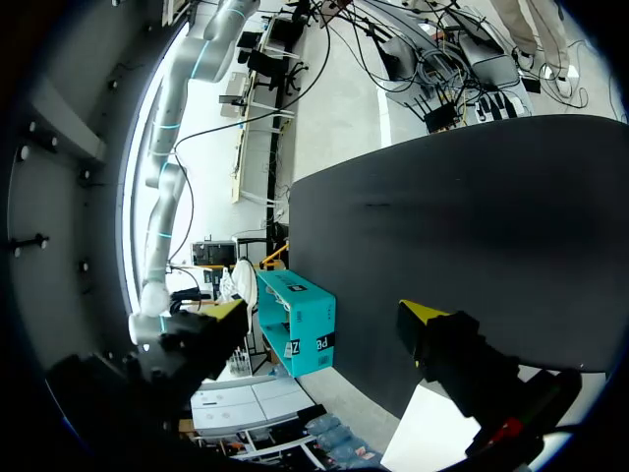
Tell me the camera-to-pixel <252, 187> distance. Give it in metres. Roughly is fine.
3.4 meters.
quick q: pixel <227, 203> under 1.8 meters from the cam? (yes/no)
No.
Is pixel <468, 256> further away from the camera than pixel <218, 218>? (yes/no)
No.
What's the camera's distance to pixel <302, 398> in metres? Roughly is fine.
2.5 meters.
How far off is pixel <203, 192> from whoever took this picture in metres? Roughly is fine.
2.9 meters.
